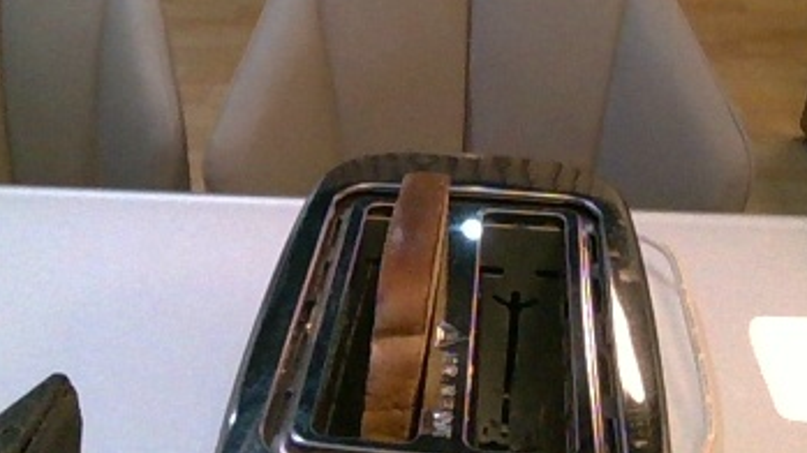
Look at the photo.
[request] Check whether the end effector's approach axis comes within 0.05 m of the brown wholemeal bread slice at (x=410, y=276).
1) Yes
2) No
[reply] 2)
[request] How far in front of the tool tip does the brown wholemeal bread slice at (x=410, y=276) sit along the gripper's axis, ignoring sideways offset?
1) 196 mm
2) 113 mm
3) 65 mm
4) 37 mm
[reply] 1)
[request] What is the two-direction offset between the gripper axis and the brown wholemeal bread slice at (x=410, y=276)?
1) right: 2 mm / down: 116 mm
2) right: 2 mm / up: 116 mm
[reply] 1)
